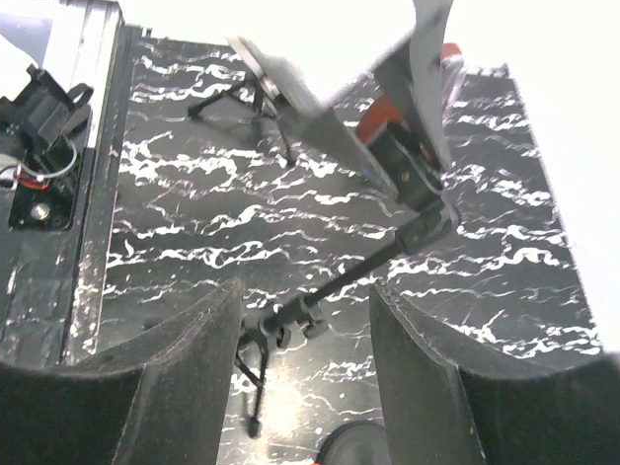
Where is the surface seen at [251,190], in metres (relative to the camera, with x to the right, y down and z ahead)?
(-0.085, -0.061, 0.560)

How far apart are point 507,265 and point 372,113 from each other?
0.314 m

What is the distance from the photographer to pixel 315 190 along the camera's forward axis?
1.909ft

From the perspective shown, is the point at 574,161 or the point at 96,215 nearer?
the point at 96,215

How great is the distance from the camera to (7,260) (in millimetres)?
458

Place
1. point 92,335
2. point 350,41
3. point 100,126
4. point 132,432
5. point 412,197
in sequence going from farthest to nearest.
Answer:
point 100,126 → point 92,335 → point 412,197 → point 350,41 → point 132,432

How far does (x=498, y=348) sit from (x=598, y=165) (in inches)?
13.08

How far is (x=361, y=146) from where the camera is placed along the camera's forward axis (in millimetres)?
201

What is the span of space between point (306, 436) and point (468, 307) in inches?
11.35

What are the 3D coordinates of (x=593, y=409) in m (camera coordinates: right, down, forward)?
(0.028, 0.017, 0.038)

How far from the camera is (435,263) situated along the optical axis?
0.574 metres

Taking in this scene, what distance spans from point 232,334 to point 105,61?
0.629m

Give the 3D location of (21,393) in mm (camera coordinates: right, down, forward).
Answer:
(-30, 17, 40)

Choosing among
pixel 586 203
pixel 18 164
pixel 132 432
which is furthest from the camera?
pixel 586 203

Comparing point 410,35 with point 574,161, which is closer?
point 410,35

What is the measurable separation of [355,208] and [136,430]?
53.6 centimetres

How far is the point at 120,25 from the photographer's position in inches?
25.24

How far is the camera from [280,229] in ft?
1.789

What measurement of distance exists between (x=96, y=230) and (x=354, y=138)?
0.430 m

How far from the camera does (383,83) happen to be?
0.733 ft

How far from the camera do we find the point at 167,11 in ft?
2.126

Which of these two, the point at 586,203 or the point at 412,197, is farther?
the point at 586,203

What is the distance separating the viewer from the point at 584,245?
0.617 metres
